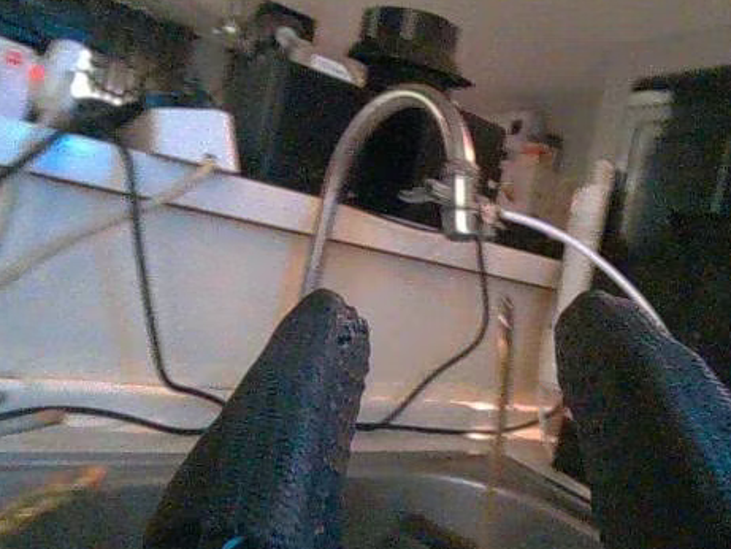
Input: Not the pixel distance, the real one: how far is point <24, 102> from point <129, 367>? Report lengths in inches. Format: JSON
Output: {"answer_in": 9.1}
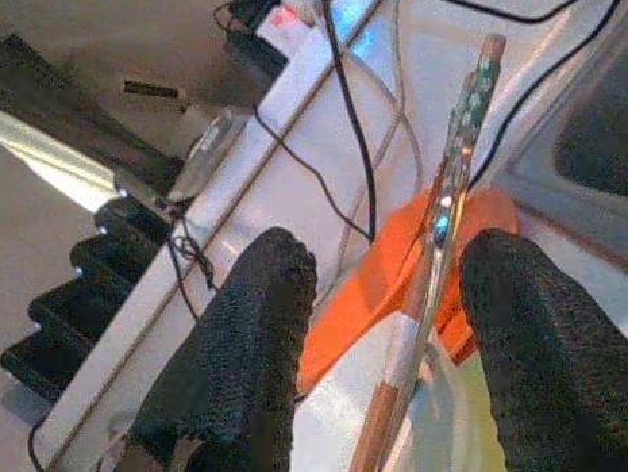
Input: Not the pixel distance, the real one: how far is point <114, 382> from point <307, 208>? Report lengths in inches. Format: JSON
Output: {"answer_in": 13.5}
